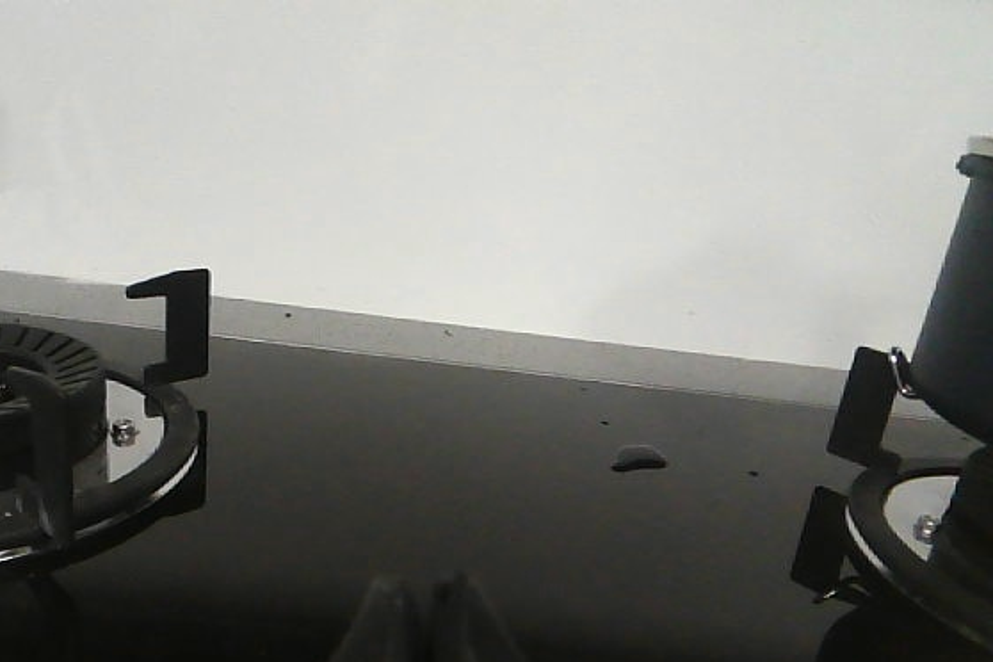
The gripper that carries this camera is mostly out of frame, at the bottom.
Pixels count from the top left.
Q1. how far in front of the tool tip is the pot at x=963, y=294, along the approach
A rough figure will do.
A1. 19 cm.

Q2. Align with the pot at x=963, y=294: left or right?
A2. Right.

